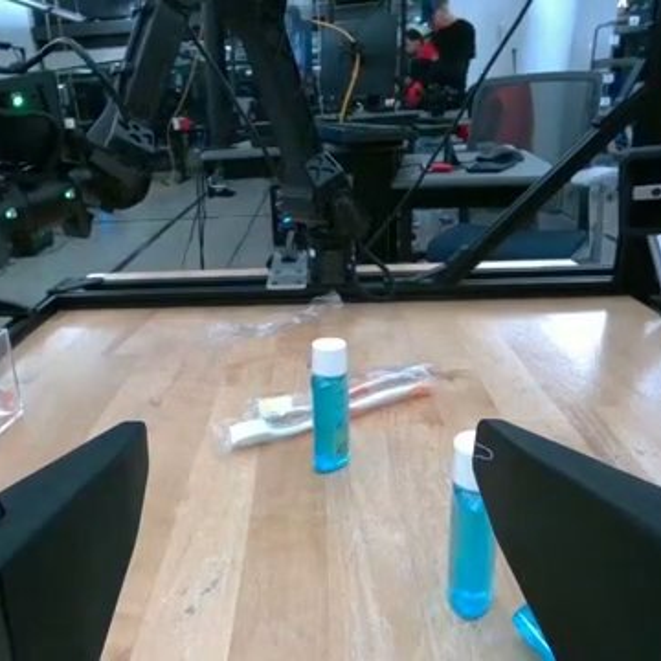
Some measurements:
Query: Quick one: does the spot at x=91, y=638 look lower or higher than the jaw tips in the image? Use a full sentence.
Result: In the image, the spot at x=91, y=638 appears lower than the jaw tips.
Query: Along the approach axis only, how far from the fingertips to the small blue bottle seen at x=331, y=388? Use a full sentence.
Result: Counting only the direction the gripper points, the small blue bottle seen at x=331, y=388 is ahead of the jaw tips by 10.0 in.
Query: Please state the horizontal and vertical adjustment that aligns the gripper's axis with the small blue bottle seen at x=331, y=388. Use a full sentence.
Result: The in-plane displacement from the gripper axis to the small blue bottle seen at x=331, y=388 amounts to 1.6 in to the right and 4.2 in down.
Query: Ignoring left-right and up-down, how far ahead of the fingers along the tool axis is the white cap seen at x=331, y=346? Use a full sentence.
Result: The fingertips would come level with the white cap seen at x=331, y=346 after a forward move of 10.3 in.
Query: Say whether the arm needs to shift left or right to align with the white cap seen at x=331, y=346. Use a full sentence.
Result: In the photo, the white cap seen at x=331, y=346 is found to the right of the gripper.
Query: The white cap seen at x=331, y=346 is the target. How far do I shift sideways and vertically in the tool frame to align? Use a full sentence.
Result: To line the gripper up with the white cap seen at x=331, y=346 in its own frame, it should move 1.5 in to the right and 3.2 in down.
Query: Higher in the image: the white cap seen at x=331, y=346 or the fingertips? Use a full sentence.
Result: In the image, the white cap seen at x=331, y=346 appears higher than the fingertips.
